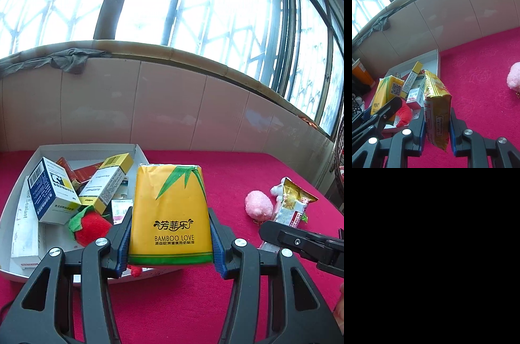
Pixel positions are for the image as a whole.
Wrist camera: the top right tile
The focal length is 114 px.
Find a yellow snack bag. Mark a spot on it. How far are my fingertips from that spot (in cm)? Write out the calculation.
Where the fingertips would meet: pixel (438, 112), depth ≈ 12.9 cm
Yellow snack bag: pixel (437, 107), depth ≈ 8.3 cm
Forward = object depth − fingertip depth = 8.3 − 12.9 = -4.6 cm
Right of the fingertips ≈ 0.0 cm
Down from the fingertips ≈ -1.7 cm
Distance = √(forward² + right² + down²) = √((-4.6)² + 0.0² + (-1.7)²) = 4.9 cm
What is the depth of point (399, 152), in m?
0.055
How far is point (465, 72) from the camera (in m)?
0.325
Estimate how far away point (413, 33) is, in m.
0.450
